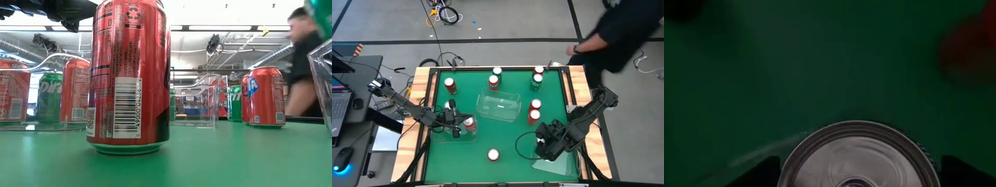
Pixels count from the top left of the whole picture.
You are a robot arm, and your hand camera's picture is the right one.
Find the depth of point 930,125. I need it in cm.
30.0 centimeters

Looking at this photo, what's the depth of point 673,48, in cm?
32.2 centimeters

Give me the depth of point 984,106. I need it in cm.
29.7 centimeters

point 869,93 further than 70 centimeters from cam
nope

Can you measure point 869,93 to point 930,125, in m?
0.072 meters

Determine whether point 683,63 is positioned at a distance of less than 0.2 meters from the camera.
nope

